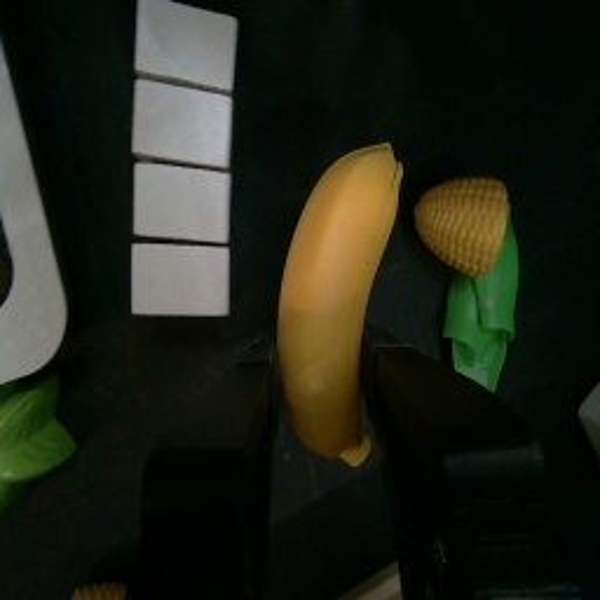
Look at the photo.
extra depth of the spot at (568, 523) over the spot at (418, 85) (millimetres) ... 38
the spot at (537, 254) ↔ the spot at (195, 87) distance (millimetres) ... 197
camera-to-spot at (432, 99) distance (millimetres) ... 193
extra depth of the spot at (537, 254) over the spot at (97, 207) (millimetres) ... 50
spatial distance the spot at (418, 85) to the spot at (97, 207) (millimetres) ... 164
